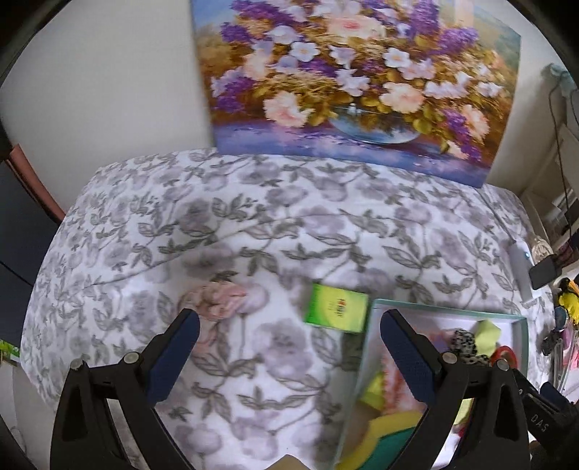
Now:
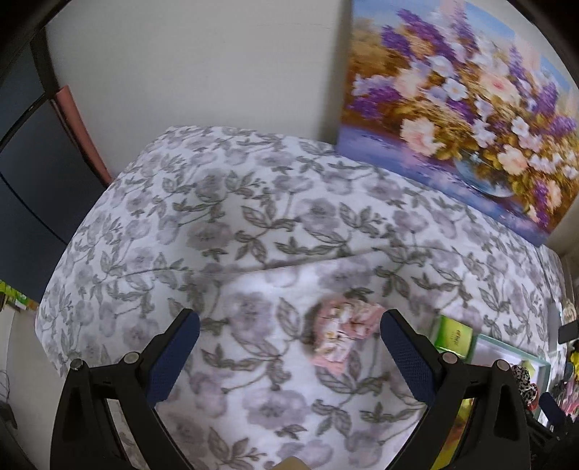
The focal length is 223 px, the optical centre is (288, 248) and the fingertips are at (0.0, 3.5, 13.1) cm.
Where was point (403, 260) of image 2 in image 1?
[269, 235]
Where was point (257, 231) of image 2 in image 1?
[146, 241]
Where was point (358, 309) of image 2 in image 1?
[208, 290]
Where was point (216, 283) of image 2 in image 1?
[117, 288]
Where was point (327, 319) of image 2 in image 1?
[186, 303]
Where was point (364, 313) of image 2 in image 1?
[214, 293]
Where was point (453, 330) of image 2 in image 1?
[332, 300]
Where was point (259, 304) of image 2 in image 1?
[146, 300]
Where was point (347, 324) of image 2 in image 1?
[203, 305]
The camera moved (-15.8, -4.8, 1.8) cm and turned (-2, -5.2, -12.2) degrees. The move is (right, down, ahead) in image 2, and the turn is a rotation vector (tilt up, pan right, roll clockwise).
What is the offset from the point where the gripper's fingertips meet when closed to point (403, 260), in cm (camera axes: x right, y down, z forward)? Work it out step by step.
Match in image 1: (269, 235)
Lens distortion: too large to triangulate
Depth by eye ≈ 28.9 cm
Right of the camera ≈ 16.4 cm
Down from the camera ≈ 1.7 cm
From the fingertips = (right, down, depth) - fingertips = (16.4, 1.7, 28.9) - (0.0, 3.5, 13.1) = (16.4, -1.8, 15.8) cm
Is that point where the fingertips would close? no
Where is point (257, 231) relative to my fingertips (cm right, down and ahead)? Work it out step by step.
Match in image 1: (146, 241)
Lens distortion: too large to triangulate
Depth by eye ≈ 32.8 cm
Right of the camera ≈ -4.7 cm
Down from the camera ≈ -2.4 cm
From the fingertips = (right, down, depth) - fingertips = (-4.7, -2.4, 32.8) - (0.0, 3.5, 13.1) = (-4.7, -5.9, 19.7) cm
Is that point where the fingertips would close? no
